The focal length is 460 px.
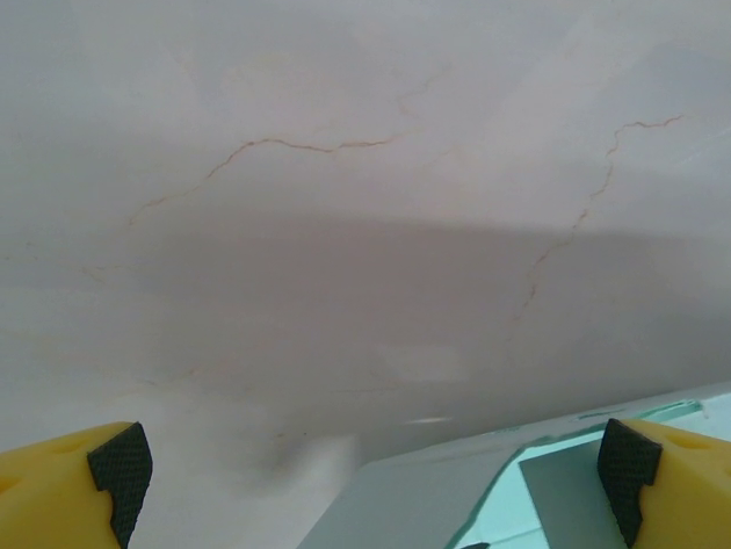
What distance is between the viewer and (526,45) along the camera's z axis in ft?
0.943

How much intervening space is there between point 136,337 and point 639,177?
11.70 inches

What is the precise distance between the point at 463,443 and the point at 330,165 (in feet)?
0.460

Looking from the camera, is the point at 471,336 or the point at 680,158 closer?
the point at 471,336

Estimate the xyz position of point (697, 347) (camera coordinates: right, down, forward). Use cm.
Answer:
(19.2, 4.2, 26.0)

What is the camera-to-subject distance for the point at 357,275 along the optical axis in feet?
0.681

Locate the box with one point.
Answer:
(436, 507)

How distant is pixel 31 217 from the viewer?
0.173 m

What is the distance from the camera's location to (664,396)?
0.782ft

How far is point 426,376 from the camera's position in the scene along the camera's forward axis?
8.02 inches

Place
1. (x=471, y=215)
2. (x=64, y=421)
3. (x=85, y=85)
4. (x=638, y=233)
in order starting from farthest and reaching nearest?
(x=638, y=233)
(x=471, y=215)
(x=85, y=85)
(x=64, y=421)

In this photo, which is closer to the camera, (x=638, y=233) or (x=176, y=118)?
(x=176, y=118)

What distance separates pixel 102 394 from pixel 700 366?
0.301 m

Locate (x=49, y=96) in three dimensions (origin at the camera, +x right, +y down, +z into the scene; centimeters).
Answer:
(-13.1, -7.3, 18.7)

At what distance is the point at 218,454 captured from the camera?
0.170m

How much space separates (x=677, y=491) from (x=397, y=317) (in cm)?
14.1

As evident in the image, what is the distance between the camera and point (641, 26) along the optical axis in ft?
1.093

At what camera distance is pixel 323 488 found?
177 millimetres
